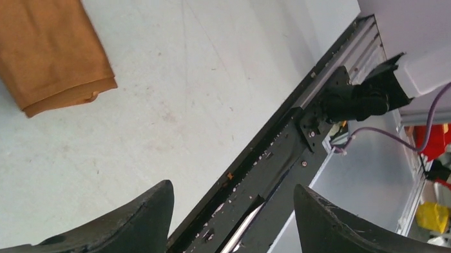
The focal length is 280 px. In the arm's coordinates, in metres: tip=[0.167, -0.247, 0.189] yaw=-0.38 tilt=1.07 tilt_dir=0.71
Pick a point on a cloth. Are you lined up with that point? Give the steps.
Cloth: pixel (35, 33)
Spot straight below the gripper: (121, 174)
Offset right in the image ≈ -0.077 m
Offset up in the image ≈ 0.119 m
Image right, in the arm's axes = (cos(yaw), sin(yaw)) = (cos(-0.38), sin(-0.38)) = (0.929, -0.371)
Image up, in the arm's axes = (-sin(yaw), cos(yaw)) = (0.371, 0.929)
Move = offset right × image right + offset up × image up = -0.077 × (0.929, -0.371) + 0.119 × (0.371, 0.929) = (-0.027, 0.139) m
New position = tip + move = (0.167, -0.247) + (-0.027, 0.139) = (0.140, -0.108) m
Distance to move = √((-0.027)² + 0.139²) = 0.142 m
Lined up (within 0.02 m)? 0.142 ≥ 0.02, so no
